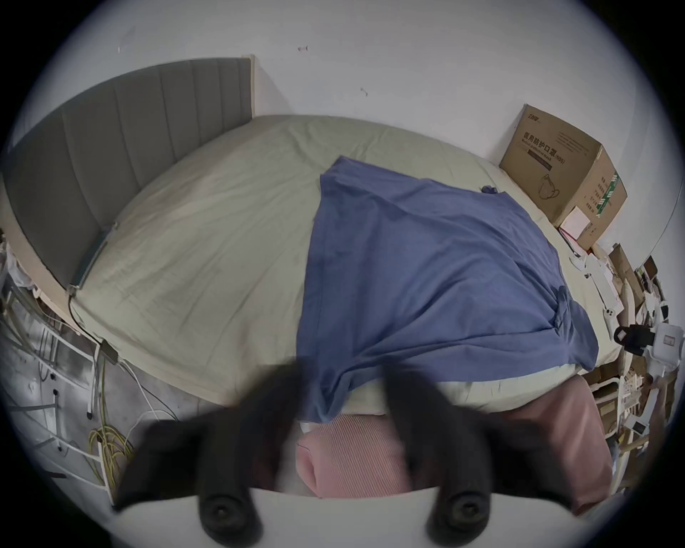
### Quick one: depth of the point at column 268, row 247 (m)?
I'd say 0.25 m.

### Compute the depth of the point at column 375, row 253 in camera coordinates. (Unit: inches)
The depth is 10 in.

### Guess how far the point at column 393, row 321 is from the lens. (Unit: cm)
The point at column 393, row 321 sits about 20 cm away.

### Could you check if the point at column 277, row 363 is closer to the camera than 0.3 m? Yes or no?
Yes

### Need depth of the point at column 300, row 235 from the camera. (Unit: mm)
I'd say 269 mm.

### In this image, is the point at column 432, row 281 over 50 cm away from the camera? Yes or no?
No

